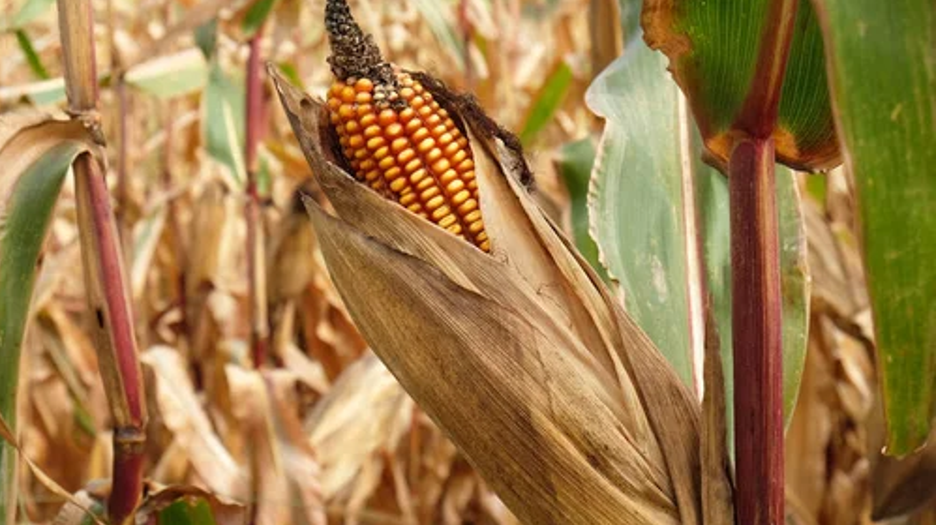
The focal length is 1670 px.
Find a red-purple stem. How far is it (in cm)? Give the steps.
Position in the image: (119, 349)
Edge pixels: (85, 154), (134, 510)
Size in pixels = sqrt((134 - 85)^2 + (510 - 154)^2) = 359 px
Real size: about 13.3 cm
Depth = focal length * real size / size in pixels = 1670 * 13.3 / 359 = 61.9 cm
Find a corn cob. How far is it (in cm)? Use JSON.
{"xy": [398, 132], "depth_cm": 55.6}
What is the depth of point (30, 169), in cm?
61.1
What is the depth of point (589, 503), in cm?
54.8
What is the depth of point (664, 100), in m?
0.70
